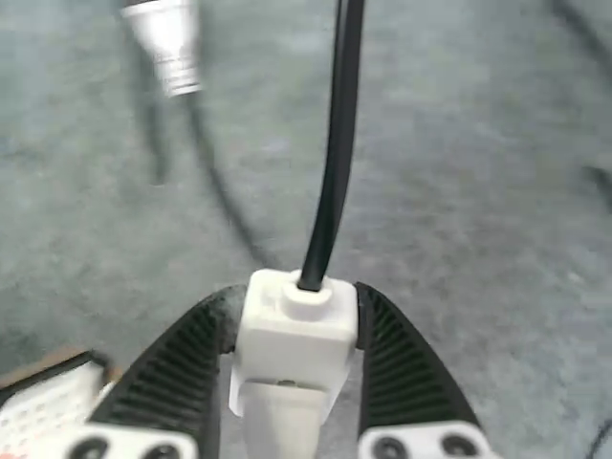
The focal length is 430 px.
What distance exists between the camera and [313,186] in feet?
0.730

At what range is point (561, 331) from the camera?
268 mm

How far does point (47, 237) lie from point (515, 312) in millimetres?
263

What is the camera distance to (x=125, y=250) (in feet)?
0.735

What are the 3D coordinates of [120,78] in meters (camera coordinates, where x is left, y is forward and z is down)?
(0.089, 0.198, -0.069)

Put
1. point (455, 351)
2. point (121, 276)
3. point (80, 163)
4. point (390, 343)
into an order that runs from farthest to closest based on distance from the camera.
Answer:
point (455, 351)
point (121, 276)
point (80, 163)
point (390, 343)

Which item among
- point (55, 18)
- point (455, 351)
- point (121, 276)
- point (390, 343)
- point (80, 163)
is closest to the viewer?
point (390, 343)

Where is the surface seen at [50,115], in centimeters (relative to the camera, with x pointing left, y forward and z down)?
(12.2, 20.0, -5.3)

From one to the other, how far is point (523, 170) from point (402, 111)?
75 millimetres

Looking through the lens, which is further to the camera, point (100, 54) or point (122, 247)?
point (122, 247)

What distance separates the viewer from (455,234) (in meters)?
0.240

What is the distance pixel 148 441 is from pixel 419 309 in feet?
0.660

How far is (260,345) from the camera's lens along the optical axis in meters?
0.113

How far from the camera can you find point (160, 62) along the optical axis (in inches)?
7.76

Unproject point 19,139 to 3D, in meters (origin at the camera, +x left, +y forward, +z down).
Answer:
(0.138, 0.202, -0.043)

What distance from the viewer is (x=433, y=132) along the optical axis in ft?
0.721

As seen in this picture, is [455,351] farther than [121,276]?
Yes

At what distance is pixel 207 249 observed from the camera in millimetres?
228

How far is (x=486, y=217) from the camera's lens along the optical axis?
0.238 meters

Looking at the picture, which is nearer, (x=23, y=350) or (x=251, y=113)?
(x=251, y=113)

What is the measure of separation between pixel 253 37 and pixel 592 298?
0.244 metres

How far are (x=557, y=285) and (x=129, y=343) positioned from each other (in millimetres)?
250

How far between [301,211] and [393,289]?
71mm
